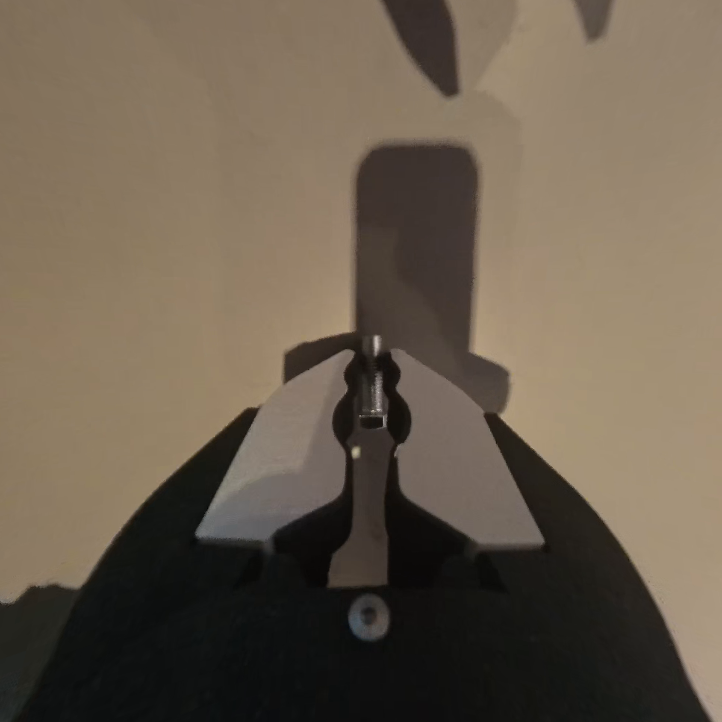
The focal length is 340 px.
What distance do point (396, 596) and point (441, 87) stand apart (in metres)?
0.16

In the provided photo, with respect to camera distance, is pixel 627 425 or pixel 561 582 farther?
pixel 627 425

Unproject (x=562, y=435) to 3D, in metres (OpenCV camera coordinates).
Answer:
(0.084, 0.031, 0.139)

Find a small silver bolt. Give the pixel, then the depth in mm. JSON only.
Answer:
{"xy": [372, 390], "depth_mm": 136}

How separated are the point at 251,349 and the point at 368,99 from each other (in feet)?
0.36

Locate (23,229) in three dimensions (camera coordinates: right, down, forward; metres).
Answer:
(-0.150, -0.057, 0.162)

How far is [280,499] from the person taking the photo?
69mm

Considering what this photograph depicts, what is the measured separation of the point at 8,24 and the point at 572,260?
24.7 centimetres

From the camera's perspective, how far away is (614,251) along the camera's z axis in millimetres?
131

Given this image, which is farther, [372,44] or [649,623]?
[372,44]

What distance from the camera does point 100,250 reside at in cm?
15.8

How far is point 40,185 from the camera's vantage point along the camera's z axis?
0.16 m

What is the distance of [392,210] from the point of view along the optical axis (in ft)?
0.46

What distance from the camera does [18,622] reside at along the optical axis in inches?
7.21

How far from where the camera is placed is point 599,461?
0.14m

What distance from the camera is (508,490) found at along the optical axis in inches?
2.79

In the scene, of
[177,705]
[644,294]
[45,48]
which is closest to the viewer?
[177,705]

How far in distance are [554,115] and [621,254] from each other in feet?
0.19
